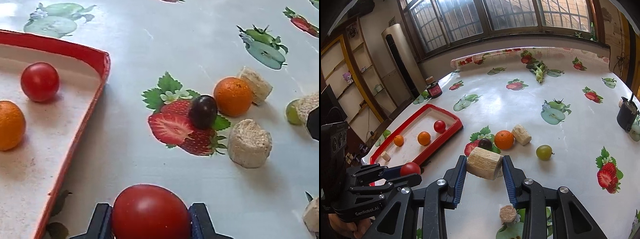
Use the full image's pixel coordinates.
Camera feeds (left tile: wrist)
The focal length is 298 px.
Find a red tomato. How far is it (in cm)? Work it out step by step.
Position in the image: (151, 222)
Edge pixels: (111, 222), (190, 222)
Size in the image = 190 - 111 = 79 px
True size ≈ 3.0 cm
Depth = focal length · true size / size in the image = 298 · 3.0 / 79 = 11.3 cm
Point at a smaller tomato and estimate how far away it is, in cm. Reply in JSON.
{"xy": [39, 81], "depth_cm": 21.7}
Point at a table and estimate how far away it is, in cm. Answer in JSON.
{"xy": [165, 41], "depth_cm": 32.3}
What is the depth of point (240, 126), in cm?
22.7
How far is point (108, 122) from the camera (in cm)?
23.9
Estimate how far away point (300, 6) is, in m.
0.519
